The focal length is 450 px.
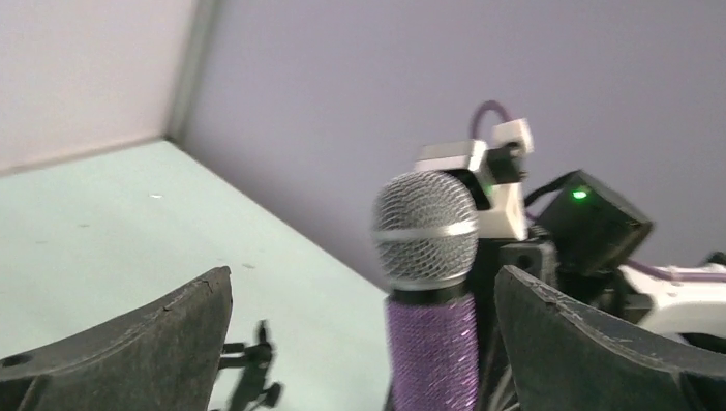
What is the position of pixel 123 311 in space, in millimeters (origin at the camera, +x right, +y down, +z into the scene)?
(-298, 132, 550)

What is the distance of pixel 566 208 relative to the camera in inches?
11.89

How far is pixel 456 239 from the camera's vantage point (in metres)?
0.193

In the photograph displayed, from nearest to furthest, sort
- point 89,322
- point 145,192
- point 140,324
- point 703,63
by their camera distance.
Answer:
1. point 140,324
2. point 89,322
3. point 703,63
4. point 145,192

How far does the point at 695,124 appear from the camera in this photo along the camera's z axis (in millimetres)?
614

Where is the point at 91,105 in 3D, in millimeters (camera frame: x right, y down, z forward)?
(-452, -166, 747)

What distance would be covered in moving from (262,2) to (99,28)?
0.268 m

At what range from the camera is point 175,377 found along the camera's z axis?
103 mm

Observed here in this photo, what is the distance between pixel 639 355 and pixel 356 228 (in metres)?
0.797

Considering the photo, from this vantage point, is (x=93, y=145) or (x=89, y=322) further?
(x=93, y=145)

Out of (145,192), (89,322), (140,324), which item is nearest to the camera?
(140,324)

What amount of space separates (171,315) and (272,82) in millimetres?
795

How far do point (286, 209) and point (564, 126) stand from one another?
0.537 metres

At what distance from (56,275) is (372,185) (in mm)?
503

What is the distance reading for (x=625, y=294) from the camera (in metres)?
0.339

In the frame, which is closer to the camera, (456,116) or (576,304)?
(576,304)

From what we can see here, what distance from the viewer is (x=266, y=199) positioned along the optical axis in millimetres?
929

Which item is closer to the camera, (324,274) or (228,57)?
(324,274)

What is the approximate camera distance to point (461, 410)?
19.5 cm

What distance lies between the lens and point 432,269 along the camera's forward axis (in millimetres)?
191

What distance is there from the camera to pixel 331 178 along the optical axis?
0.858 m

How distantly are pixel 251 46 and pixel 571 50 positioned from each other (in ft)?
1.799

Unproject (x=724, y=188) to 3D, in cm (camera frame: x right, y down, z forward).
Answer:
(51.5, -2.3, 62.3)
